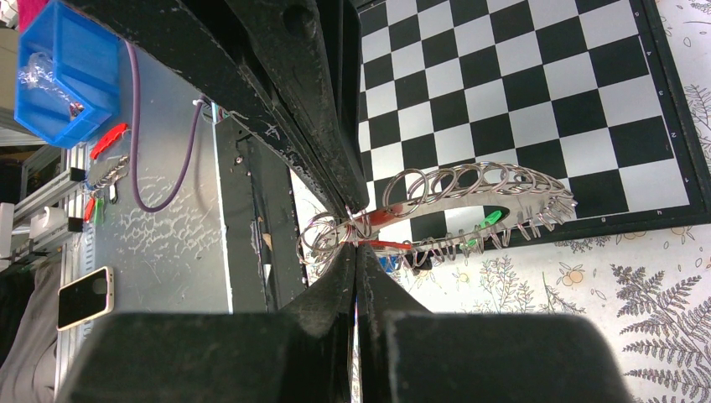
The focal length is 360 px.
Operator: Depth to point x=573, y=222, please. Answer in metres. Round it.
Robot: 0.29 metres
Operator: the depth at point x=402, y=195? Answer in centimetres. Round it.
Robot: 37 centimetres
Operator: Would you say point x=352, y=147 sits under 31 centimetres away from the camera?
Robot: yes
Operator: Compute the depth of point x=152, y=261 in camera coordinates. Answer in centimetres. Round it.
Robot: 58 centimetres
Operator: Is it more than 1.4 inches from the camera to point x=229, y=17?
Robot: yes
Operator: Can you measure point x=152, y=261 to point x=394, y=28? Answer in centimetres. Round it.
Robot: 50 centimetres
